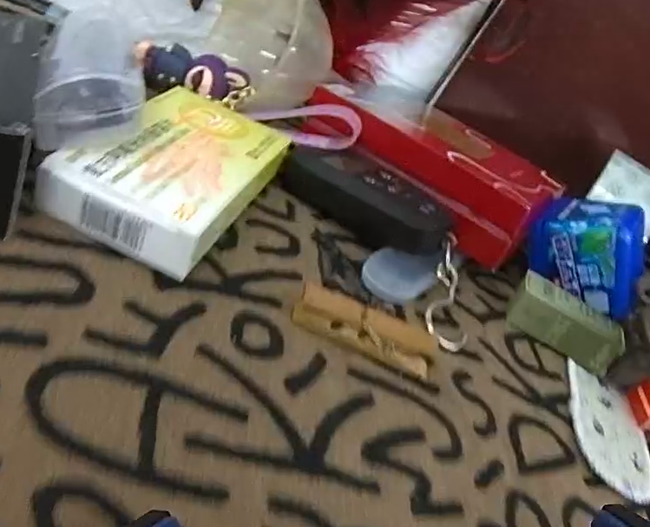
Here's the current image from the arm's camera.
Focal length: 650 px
- Not the pixel distance, the real one: how far is the spot at x=379, y=139 from the spot at x=307, y=19 (centimetres)?
- About 8.6 centimetres apart.
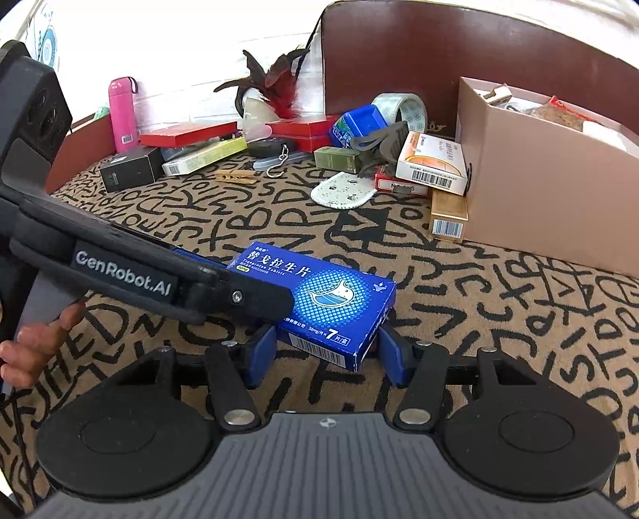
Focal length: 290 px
- Not the pixel distance, the real one: how far is the spot at x=342, y=260 from the spot at x=423, y=507 (centimetres)?
- About 19.3 centimetres apart.
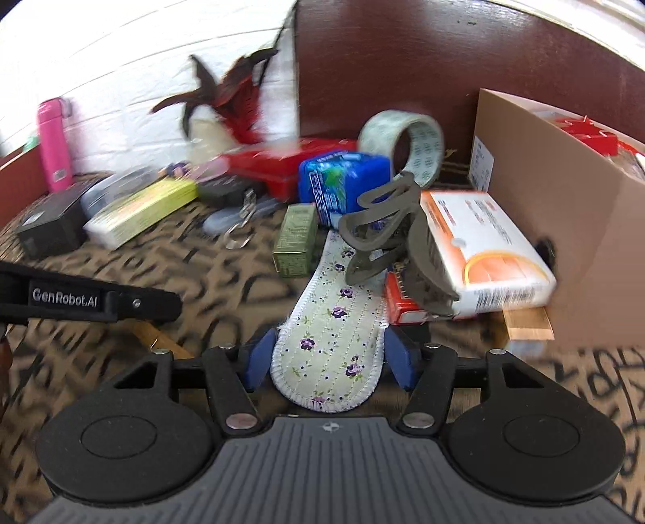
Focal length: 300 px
- Not the pixel distance, the real one: how far is the spot at x=393, y=48 from the spot at x=247, y=234 (centimetres)?
- About 26.6 centimetres apart.
